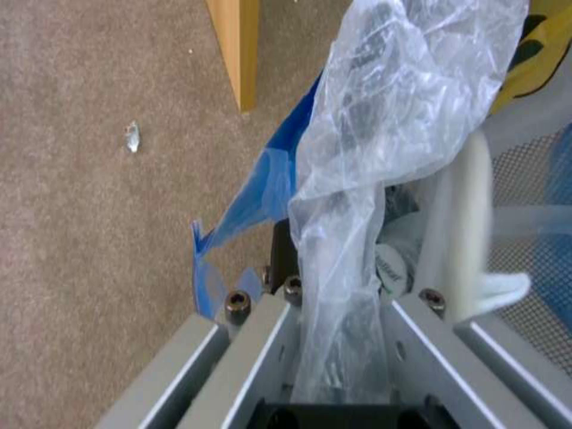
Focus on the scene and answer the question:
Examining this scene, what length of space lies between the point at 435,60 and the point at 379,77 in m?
0.02

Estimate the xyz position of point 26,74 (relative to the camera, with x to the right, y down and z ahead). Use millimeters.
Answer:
(-411, -170, 458)

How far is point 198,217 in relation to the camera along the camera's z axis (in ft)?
1.42

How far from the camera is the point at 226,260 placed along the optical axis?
0.42 m

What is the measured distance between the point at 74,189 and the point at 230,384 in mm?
465

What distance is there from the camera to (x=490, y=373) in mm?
65

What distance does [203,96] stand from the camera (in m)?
0.49

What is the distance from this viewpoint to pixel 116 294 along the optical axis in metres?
0.39

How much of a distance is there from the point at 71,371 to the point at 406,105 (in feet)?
1.45

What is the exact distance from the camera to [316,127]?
0.373 ft

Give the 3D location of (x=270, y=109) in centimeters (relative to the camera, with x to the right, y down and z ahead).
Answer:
(-2.4, -13.8, 50.0)

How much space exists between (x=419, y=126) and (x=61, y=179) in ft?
1.61

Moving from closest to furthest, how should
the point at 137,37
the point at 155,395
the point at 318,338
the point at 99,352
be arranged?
the point at 155,395
the point at 318,338
the point at 99,352
the point at 137,37

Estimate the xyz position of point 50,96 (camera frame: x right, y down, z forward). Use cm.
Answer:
(-36.9, -14.2, 45.3)

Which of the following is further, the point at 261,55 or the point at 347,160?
the point at 261,55

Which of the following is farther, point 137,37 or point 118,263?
point 137,37

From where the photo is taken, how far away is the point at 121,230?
0.41m

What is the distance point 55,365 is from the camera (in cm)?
36.1

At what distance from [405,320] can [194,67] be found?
1.665 ft

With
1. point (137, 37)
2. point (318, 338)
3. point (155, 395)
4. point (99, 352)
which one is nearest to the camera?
point (155, 395)

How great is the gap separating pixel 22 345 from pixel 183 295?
7.81 inches

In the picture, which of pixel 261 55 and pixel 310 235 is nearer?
pixel 310 235

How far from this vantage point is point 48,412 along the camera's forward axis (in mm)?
348
